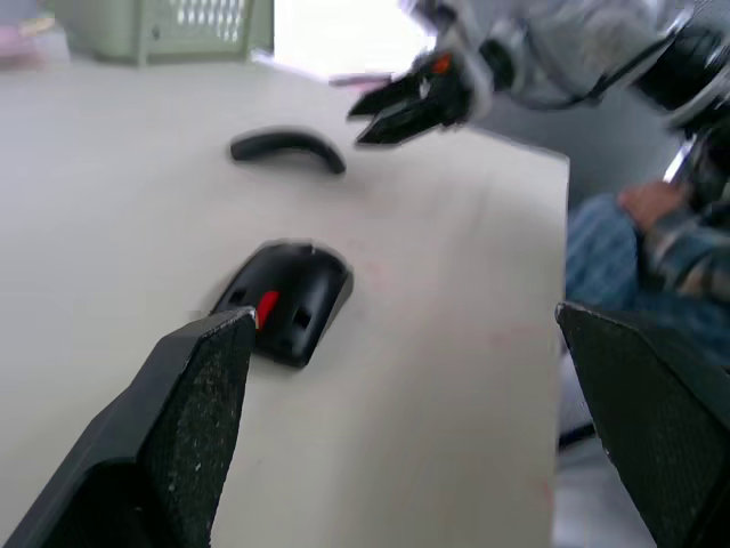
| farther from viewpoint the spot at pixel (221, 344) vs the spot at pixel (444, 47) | the spot at pixel (444, 47) |
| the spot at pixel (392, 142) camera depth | 37.0 centimetres |
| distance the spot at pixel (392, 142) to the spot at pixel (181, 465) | 33.9 centimetres |
